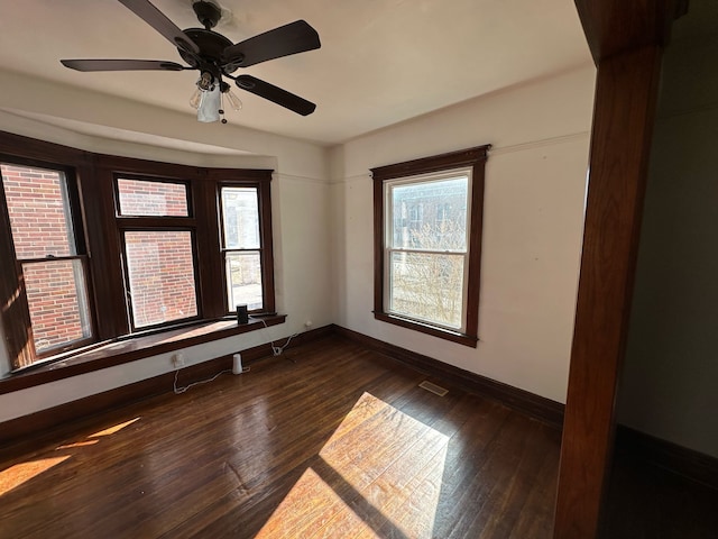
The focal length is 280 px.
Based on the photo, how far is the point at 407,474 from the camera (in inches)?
69.1

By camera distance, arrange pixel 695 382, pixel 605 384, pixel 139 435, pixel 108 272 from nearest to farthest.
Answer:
pixel 605 384, pixel 695 382, pixel 139 435, pixel 108 272

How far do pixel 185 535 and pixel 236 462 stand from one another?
45cm

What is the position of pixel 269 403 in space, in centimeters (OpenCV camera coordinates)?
(-78, 117, 247)

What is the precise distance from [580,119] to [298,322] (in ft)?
10.9

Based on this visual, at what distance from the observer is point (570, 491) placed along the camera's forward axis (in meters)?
1.14

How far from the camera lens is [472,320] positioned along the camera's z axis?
256cm

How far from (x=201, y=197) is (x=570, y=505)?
3.66 m

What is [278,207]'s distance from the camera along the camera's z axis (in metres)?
3.32

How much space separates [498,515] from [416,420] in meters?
0.80

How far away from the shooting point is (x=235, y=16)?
1.39 m

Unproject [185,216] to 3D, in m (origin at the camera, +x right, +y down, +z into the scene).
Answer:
(-1.87, -0.57, 3.04)

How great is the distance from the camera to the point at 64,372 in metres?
2.16

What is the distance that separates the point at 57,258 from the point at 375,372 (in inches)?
116

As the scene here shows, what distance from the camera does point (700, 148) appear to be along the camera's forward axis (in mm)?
1612

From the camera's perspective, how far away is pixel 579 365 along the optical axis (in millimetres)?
1086

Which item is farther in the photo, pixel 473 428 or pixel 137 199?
pixel 137 199

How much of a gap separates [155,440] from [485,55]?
341cm

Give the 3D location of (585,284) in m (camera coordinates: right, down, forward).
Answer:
(0.84, 0.06, 1.05)

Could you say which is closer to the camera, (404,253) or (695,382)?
(695,382)

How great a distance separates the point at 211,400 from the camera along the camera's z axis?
99.2 inches

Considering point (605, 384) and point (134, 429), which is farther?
point (134, 429)

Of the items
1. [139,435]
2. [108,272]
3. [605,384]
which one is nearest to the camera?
[605,384]
